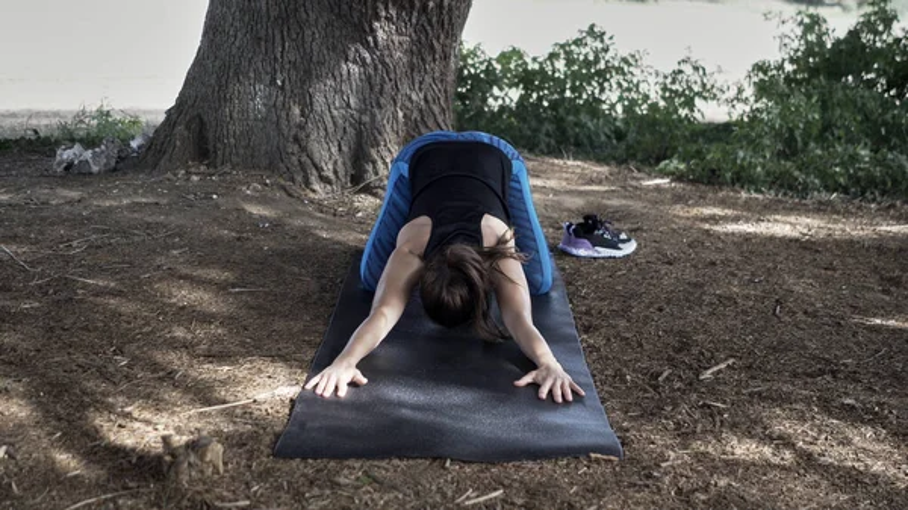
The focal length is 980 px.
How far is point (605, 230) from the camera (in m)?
5.29
